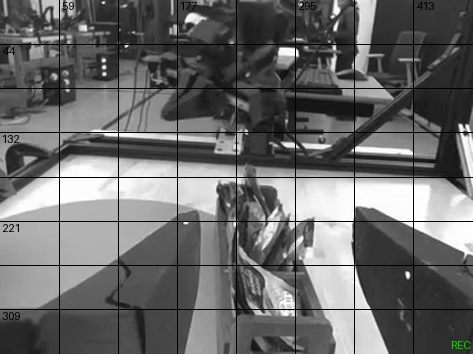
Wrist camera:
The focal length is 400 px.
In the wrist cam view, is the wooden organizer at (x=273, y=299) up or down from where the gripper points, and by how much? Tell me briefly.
15.6 centimeters down.
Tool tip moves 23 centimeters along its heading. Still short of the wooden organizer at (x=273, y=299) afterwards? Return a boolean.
false
